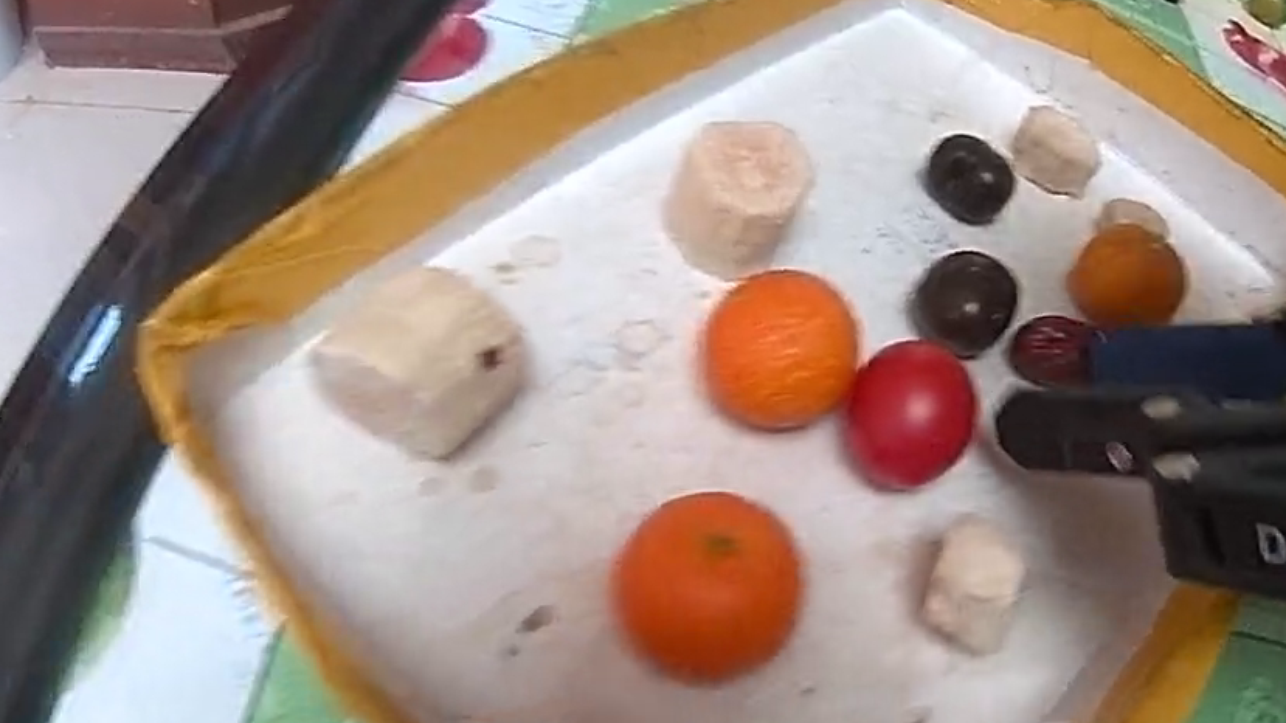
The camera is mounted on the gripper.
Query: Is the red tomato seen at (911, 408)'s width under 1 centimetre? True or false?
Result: false
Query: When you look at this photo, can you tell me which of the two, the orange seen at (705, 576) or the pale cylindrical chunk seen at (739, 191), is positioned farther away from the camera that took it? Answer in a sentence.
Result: Depth comparison of the orange seen at (705, 576) and the pale cylindrical chunk seen at (739, 191): the farther is the pale cylindrical chunk.
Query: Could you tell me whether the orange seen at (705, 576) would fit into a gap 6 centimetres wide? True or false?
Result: true
